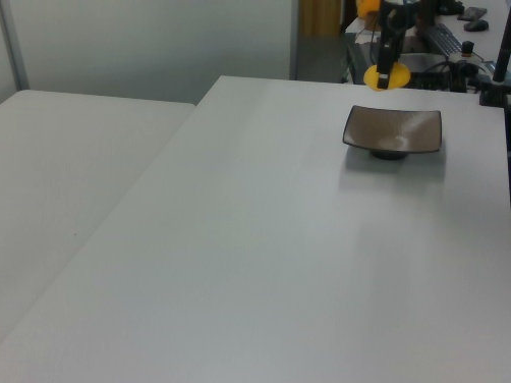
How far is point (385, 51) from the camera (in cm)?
122.1
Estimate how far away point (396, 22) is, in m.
1.209
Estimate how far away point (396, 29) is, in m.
1.216
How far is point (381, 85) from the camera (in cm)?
129.2
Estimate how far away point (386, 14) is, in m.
1.211
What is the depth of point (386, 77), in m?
1.277
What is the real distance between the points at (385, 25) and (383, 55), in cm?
5.7
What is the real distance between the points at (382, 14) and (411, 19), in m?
0.057
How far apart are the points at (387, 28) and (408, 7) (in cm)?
5.2
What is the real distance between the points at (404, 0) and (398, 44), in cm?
9.5
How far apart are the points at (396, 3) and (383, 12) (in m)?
0.031
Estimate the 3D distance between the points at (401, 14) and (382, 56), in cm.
8.2
